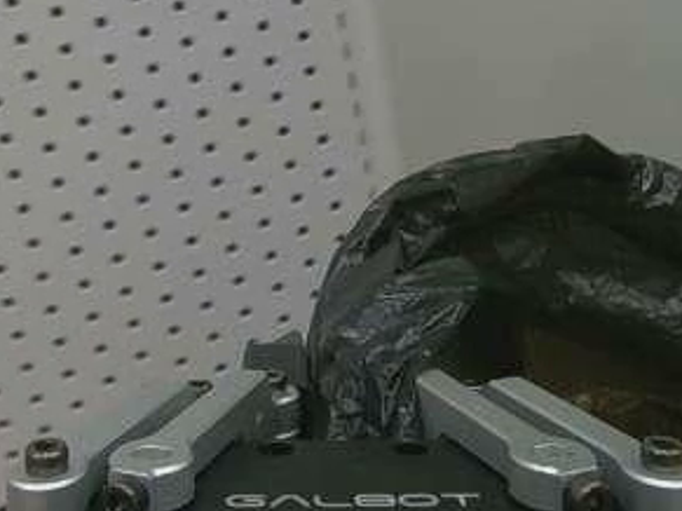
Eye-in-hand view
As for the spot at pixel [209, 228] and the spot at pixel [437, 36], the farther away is the spot at pixel [437, 36].
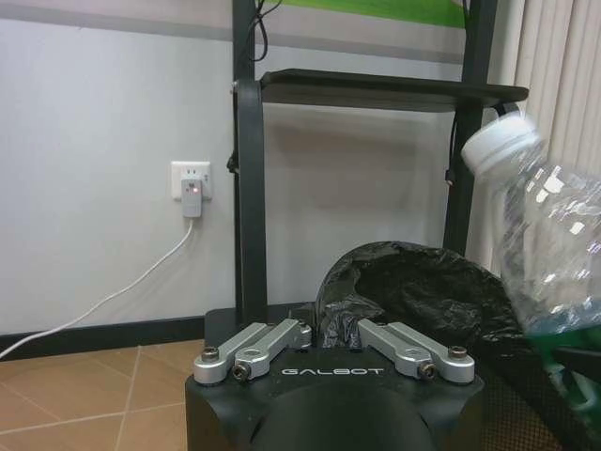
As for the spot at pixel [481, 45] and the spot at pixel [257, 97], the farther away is the spot at pixel [481, 45].
